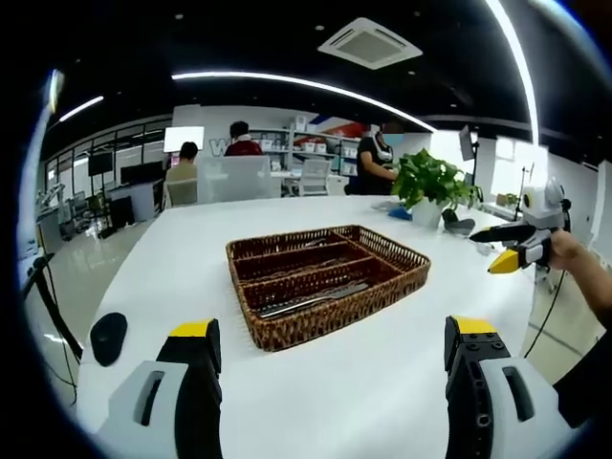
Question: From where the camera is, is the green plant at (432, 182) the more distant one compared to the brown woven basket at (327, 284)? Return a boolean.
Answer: true

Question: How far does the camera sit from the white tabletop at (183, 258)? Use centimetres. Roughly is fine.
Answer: I'd estimate 40 cm.

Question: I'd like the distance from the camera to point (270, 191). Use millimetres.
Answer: It's roughly 1139 mm from the lens.

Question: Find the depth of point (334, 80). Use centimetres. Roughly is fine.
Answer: Somewhere near 310 cm.

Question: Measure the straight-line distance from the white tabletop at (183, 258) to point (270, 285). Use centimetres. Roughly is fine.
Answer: roughly 29 cm

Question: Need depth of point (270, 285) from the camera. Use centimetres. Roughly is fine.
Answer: About 28 cm from the camera.

